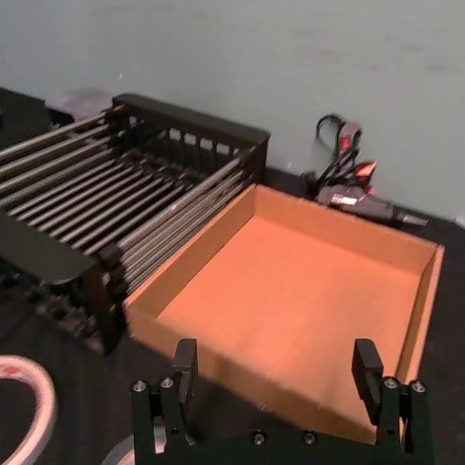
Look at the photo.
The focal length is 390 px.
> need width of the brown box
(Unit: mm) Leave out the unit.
203
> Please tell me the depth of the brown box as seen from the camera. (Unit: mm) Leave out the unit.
365
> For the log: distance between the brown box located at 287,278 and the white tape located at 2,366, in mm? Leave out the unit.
232
